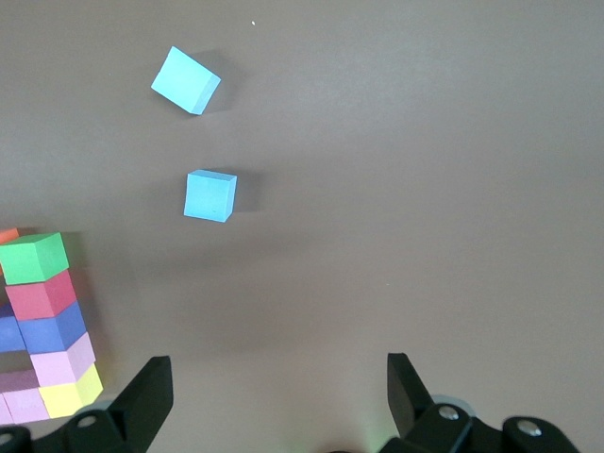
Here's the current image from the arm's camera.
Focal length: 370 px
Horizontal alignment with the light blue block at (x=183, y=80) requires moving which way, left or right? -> left
